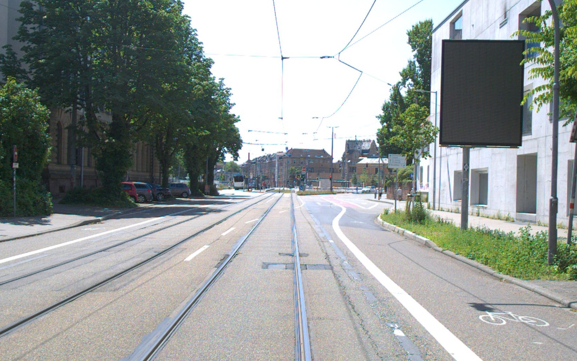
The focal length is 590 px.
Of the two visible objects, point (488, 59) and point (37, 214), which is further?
point (37, 214)

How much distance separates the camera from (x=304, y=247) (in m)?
15.3

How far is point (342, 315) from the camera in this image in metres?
7.20

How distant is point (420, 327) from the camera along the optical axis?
665cm

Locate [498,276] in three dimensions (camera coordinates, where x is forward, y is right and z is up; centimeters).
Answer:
(1151, 415, -180)

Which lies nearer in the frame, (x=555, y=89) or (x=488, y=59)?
(x=555, y=89)

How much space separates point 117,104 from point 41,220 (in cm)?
1394

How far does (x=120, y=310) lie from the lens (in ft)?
23.9

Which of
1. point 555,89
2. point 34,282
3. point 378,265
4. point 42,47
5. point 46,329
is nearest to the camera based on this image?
point 46,329

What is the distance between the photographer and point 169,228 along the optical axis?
20565mm

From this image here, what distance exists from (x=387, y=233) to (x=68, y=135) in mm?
31910

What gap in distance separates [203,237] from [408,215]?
415 inches

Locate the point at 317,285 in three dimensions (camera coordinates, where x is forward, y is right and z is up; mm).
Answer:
(9398, 463, -1596)

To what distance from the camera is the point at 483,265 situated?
12546mm

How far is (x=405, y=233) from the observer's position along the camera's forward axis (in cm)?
2093

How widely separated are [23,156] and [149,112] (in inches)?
531

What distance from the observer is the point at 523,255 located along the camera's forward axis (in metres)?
11.8

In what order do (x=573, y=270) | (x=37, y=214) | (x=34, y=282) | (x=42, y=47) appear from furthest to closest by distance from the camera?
1. (x=42, y=47)
2. (x=37, y=214)
3. (x=573, y=270)
4. (x=34, y=282)

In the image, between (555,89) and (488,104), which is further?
(488,104)

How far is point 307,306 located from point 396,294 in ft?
5.63

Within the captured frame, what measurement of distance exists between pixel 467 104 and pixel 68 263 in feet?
39.9

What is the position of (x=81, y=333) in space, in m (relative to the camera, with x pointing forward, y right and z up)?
(6.09, -2.12, -1.49)

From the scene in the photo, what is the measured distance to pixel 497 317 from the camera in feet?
24.2
